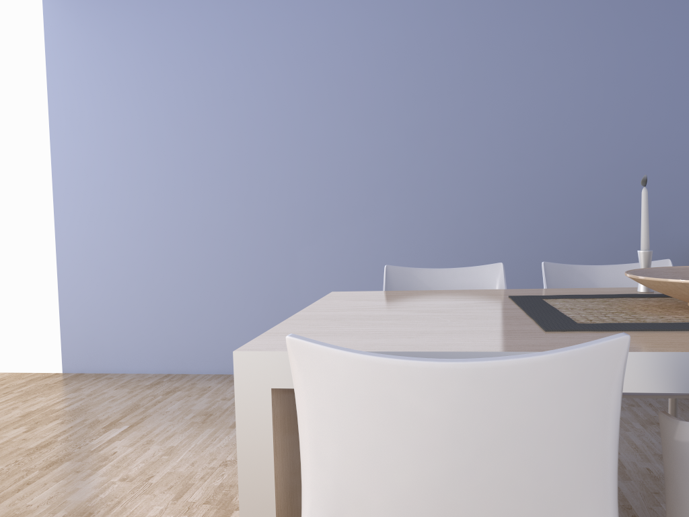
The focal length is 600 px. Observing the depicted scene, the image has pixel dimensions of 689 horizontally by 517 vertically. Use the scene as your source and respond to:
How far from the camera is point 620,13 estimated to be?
3453 millimetres

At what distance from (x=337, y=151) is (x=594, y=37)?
165 centimetres

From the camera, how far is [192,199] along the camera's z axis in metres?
3.92

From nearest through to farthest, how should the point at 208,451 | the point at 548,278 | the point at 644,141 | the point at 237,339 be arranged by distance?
1. the point at 548,278
2. the point at 208,451
3. the point at 644,141
4. the point at 237,339

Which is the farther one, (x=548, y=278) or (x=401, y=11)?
(x=401, y=11)

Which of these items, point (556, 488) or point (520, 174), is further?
point (520, 174)

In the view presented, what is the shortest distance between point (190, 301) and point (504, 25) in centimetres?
262

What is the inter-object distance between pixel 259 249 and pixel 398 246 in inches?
35.5

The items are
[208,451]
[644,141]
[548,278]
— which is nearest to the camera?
[548,278]

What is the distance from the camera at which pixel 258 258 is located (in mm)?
3870

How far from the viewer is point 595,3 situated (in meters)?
3.47

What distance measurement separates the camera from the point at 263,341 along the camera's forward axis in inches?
45.7

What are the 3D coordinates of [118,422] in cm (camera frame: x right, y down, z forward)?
(-114, 82, 300)

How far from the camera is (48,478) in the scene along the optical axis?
7.61ft

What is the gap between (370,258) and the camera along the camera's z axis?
3.75 meters

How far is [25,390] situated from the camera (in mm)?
3683

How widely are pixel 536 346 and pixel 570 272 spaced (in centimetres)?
126

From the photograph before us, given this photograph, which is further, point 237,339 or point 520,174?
point 237,339

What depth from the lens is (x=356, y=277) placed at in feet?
12.4

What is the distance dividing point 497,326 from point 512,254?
2.48 meters

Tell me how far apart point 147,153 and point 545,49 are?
2587 mm

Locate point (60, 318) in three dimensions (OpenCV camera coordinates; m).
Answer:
(-1.96, 0.41, 4.11)

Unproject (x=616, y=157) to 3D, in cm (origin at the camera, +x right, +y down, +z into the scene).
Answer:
(159, -59, 350)
